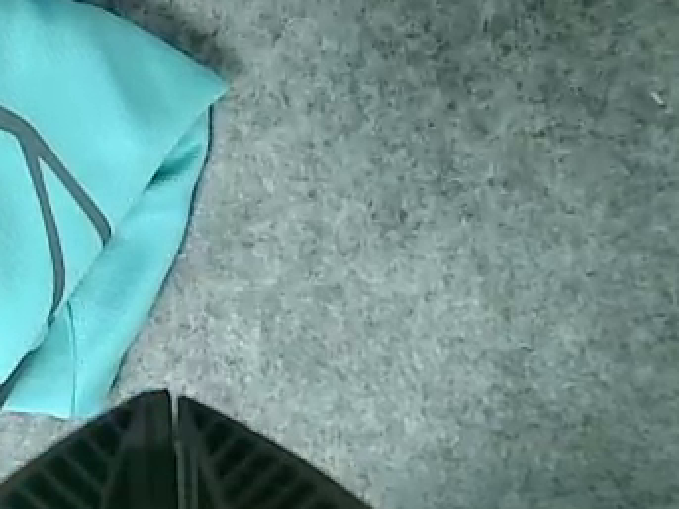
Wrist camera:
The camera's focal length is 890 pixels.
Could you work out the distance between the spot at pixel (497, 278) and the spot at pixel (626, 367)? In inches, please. 1.6
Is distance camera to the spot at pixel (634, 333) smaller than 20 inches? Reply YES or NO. YES
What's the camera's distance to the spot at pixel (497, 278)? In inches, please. 9.1
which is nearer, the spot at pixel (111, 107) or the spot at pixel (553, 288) spot at pixel (111, 107)
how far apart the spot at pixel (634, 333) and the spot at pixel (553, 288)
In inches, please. 0.9
